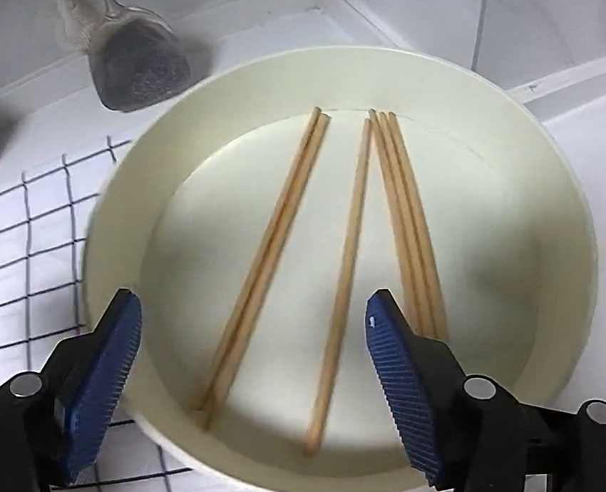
What is the depth value of the cream round basin at [322, 58]? Use cm.

30.0 centimetres

distance camera pixel [24, 76]
Use cm.

39.8 centimetres

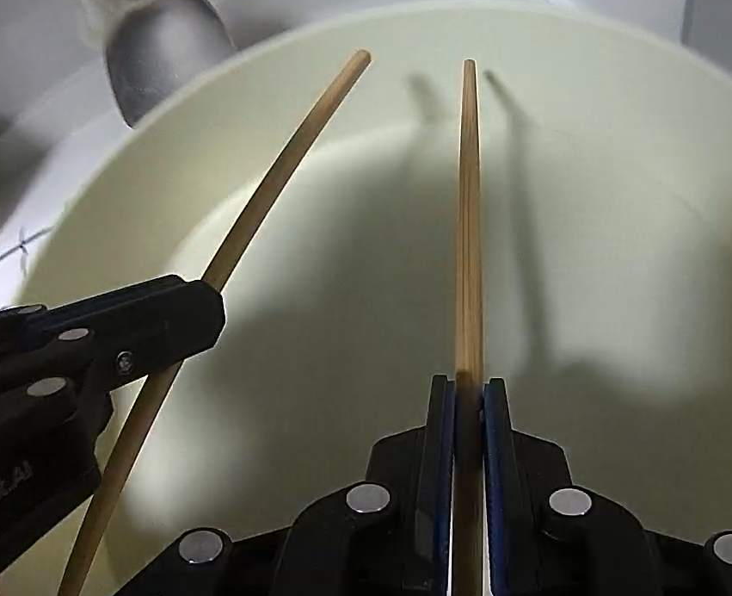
What is the depth value of pixel [16, 323]? Use cm.

10.9 centimetres

distance camera pixel [598, 196]
Use cm.

18.3 centimetres

